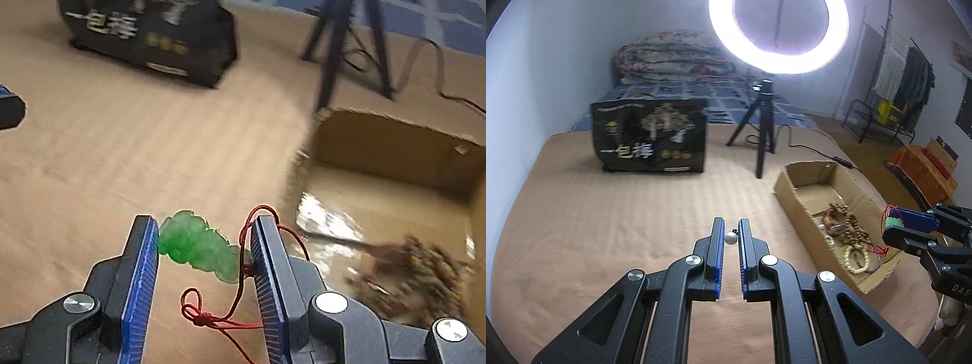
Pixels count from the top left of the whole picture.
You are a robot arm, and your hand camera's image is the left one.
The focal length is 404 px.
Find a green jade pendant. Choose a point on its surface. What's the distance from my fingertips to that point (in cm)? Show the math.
Where the fingertips would meet: pixel (207, 234), depth ≈ 12.9 cm
Green jade pendant: pixel (197, 246), depth ≈ 11.5 cm
Ahead = object depth − fingertip depth = 11.5 − 12.9 = -1.4 cm
Right of the fingertips ≈ -0.3 cm
Down from the fingertips ≈ 0.0 cm
Straight-line distance = √(ahead² + right² + down²) = √((-1.4)² + (-0.3)² + 0.0²) = 1.4 cm
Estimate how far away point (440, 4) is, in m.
0.652
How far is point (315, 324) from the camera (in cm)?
7.6
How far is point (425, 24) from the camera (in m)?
0.588
